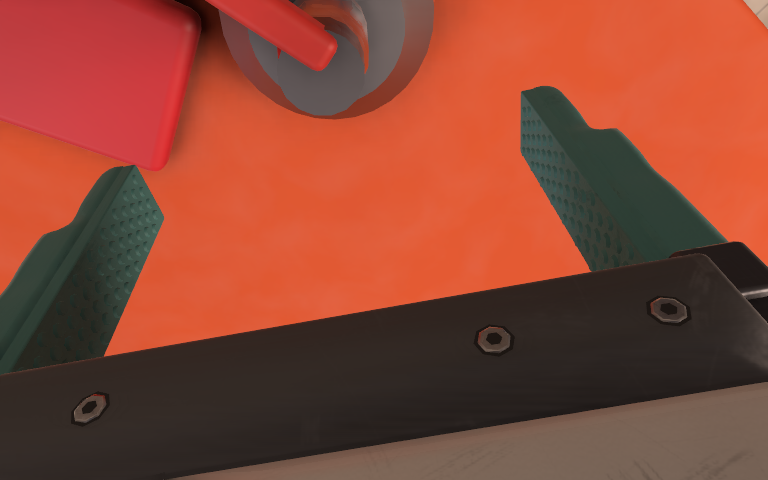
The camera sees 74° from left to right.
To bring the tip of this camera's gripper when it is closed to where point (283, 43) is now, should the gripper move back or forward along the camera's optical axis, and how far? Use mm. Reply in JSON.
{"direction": "forward", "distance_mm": 23}

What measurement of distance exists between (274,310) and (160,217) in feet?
0.852

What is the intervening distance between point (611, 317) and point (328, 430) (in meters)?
0.036

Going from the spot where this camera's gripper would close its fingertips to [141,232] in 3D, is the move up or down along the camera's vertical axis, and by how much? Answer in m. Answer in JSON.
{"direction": "down", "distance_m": 0.022}

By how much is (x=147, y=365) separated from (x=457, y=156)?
0.280 metres

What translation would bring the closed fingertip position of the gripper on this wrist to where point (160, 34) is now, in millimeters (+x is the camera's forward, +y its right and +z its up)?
(102, -96, 78)

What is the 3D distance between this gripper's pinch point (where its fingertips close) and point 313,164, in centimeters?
17.9

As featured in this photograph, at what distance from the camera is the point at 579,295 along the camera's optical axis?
0.210 feet

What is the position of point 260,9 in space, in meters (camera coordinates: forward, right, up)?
(0.165, -0.040, 0.075)

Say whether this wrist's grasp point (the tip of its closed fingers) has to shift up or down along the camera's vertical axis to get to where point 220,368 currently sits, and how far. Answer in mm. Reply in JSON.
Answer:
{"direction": "down", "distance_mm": 41}

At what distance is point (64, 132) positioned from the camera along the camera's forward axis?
28.2 centimetres

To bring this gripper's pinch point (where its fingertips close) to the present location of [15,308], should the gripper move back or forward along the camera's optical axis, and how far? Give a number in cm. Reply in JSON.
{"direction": "back", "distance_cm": 4.9}

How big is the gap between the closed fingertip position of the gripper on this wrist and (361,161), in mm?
177

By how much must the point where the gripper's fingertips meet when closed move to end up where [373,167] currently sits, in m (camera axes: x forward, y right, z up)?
(0.179, 0.008, 0.023)

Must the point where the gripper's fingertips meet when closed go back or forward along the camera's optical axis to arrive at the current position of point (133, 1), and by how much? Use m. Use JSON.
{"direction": "forward", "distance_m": 0.093}

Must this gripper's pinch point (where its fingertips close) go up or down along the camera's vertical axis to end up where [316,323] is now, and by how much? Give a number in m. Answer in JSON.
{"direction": "down", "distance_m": 0.036}

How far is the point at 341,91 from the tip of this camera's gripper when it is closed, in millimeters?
49

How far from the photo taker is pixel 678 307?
6.0cm

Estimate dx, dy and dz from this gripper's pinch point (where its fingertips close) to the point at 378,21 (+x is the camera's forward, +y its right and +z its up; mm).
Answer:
(75, 13, 72)

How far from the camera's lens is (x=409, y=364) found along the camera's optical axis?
0.060 m
